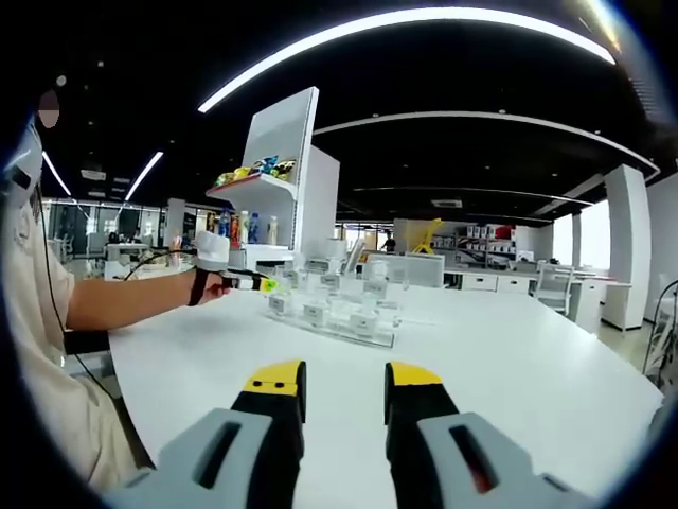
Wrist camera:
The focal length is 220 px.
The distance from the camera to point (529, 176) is 311.2 cm.
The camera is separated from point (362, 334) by 41.6 cm.
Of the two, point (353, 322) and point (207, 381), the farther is point (353, 322).
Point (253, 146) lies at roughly 157.1 cm from the camera.
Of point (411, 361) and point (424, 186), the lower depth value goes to point (411, 361).
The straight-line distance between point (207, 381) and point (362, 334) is 29.3 cm.
